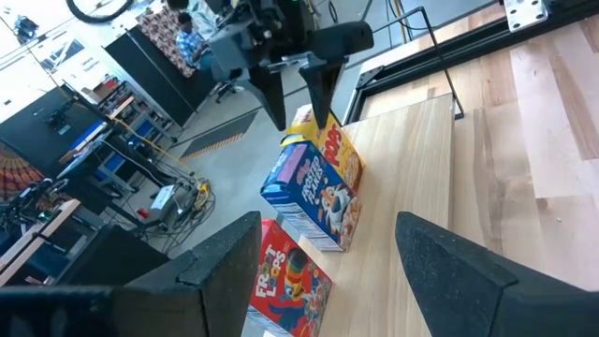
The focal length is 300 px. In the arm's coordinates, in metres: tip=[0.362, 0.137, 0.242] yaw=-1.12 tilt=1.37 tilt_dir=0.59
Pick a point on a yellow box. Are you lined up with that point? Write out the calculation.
Yellow box: at (329, 139)
Where the gripper would land, going straight down: below the picture
Gap right in the picture ≈ -0.038 m
Gap up in the picture ≈ 0.264 m
Picture right, in the arm's axes = (cos(yaw), sin(yaw)) = (cos(-1.12), sin(-1.12)) = (0.436, -0.900)
Picture up, in the arm's axes = (-sin(yaw), cos(yaw)) = (0.900, 0.436)
Move = gap right × picture right + gap up × picture up = -0.038 × (0.436, -0.900) + 0.264 × (0.900, 0.436) = (0.221, 0.149) m
Goal = tip + move = (0.362, 0.137) + (0.221, 0.149) = (0.583, 0.286) m
Distance to move = √(0.221² + 0.149²) = 0.267 m
Lined up (within 0.02 m)? 0.267 ≥ 0.02, so no
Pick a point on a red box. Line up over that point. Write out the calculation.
Red box: at (292, 285)
Where the gripper would land, going straight down: below the picture
Gap right in the picture ≈ -0.114 m
Gap up in the picture ≈ 0.098 m
Picture right, in the arm's axes = (cos(yaw), sin(yaw)) = (cos(-1.12), sin(-1.12)) = (0.436, -0.900)
Picture up, in the arm's axes = (-sin(yaw), cos(yaw)) = (0.900, 0.436)
Move = gap right × picture right + gap up × picture up = -0.114 × (0.436, -0.900) + 0.098 × (0.900, 0.436) = (0.038, 0.145) m
Goal = tip + move = (0.362, 0.137) + (0.038, 0.145) = (0.400, 0.282) m
Distance to move = √(0.038² + 0.145²) = 0.150 m
Lined up already (within 0.02 m)? 0.150 ≥ 0.02, so no
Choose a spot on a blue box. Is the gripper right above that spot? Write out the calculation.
Blue box: at (306, 192)
Where the gripper would land, going straight down: below the picture
Gap right in the picture ≈ -0.072 m
Gap up in the picture ≈ 0.174 m
Picture right, in the arm's axes = (cos(yaw), sin(yaw)) = (cos(-1.12), sin(-1.12)) = (0.436, -0.900)
Picture up, in the arm's axes = (-sin(yaw), cos(yaw)) = (0.900, 0.436)
Move = gap right × picture right + gap up × picture up = -0.072 × (0.436, -0.900) + 0.174 × (0.900, 0.436) = (0.125, 0.141) m
Goal = tip + move = (0.362, 0.137) + (0.125, 0.141) = (0.487, 0.278) m
Distance to move = √(0.125² + 0.141²) = 0.188 m
Lined up (within 0.02 m)? 0.188 ≥ 0.02, so no
